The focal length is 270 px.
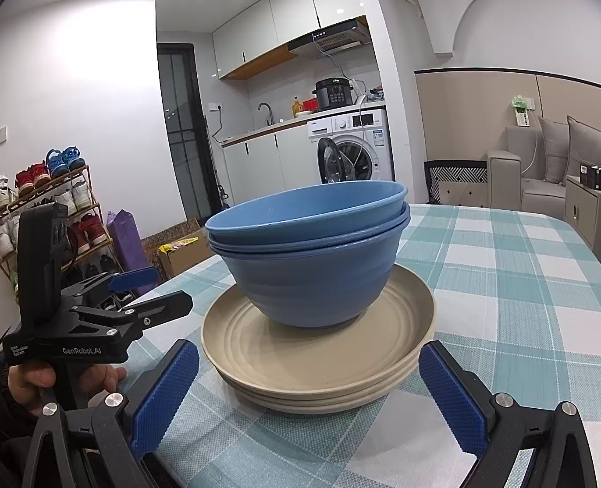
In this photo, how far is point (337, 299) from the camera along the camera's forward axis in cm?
17.8

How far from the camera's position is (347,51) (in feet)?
6.630

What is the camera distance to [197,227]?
1.884 meters

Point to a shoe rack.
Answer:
[52,185]

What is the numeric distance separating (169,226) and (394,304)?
1.852 m

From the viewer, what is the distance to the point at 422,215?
54.5cm

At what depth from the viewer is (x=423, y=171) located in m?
1.903

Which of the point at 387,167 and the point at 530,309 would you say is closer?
the point at 530,309

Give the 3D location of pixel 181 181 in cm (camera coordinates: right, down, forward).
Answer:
(-119.5, -64.8, 248.2)

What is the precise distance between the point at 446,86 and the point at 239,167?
83.76 inches

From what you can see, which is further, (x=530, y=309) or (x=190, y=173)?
(x=190, y=173)

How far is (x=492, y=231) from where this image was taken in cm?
40.6

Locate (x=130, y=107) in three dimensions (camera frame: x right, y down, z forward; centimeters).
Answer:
(-114.8, -95.2, 138.6)

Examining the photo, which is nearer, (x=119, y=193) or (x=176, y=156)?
(x=119, y=193)

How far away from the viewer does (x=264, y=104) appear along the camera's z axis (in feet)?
9.162

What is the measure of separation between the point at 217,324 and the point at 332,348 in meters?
0.108

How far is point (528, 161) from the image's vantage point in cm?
133.7

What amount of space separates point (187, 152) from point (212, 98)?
2.284 feet
